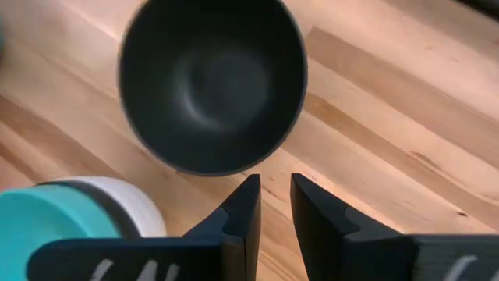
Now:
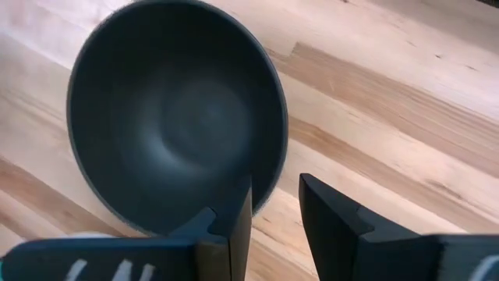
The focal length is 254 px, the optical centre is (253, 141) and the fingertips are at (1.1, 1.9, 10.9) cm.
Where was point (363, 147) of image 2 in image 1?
[362, 120]
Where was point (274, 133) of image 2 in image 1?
[291, 101]
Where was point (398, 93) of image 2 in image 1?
[394, 75]
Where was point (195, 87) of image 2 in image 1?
[223, 55]
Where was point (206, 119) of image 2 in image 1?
[230, 82]
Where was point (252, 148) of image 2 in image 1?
[266, 109]
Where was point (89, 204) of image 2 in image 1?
[108, 157]
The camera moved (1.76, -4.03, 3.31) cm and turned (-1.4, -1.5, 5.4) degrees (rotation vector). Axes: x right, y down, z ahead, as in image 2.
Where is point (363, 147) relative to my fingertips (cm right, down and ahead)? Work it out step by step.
Match in image 1: (362, 120)
Lens distortion: small
Corrected for the turn = (362, 120) rotated by (1.4, 1.5, -5.4) degrees = (367, 103)
Parallax in y = 103 − 147 = -44 px
Pixels from centre = 103 − 141 = -38 px
Depth = (focal length × move down − pixels from centre × move ahead) ÷ parallax = (254 × (-4.03) − (-38) × 3.31) ÷ (-44) = (-1023.62 − (-125.78)) ÷ (-44) = -897.84 ÷ (-44) = 20.4 cm
Right of the camera = (x − centre x) × depth ÷ focal length = (363 − 253) × 20.4 ÷ 254 = 8.8 cm
Down from the camera = (y − centre y) × depth ÷ focal length = (147 − 141) × 20.4 ÷ 254 = 0.5 cm
Offset = (right, down, depth) − fingertips = (8.8, 0.5, 20.4) − (1.1, 1.9, 10.9) = (7.7, -1.4, 9.5) cm
Between the fingers? no
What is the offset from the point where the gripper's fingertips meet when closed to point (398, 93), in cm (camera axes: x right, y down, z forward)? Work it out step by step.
Match in image 1: (394, 75)
Lens distortion: small
Corrected for the turn = (394, 75) rotated by (1.4, 1.5, -5.4) degrees = (397, 54)
Parallax in y = 54 − 93 = -39 px
Pixels from centre = 54 − 141 = -87 px
Depth = (focal length × move down − pixels from centre × move ahead) ÷ parallax = (254 × (-4.03) − (-87) × 3.31) ÷ (-39) = (-1023.62 − (-287.97)) ÷ (-39) = -735.65 ÷ (-39) = 18.9 cm
Right of the camera = (x − centre x) × depth ÷ focal length = (398 − 253) × 18.9 ÷ 254 = 10.8 cm
Down from the camera = (y − centre y) × depth ÷ focal length = (93 − 141) × 18.9 ÷ 254 = -3.6 cm
Offset = (right, down, depth) − fingertips = (10.8, -3.6, 18.9) − (1.1, 1.9, 10.9) = (9.7, -5.5, 8.0) cm
Between the fingers? no
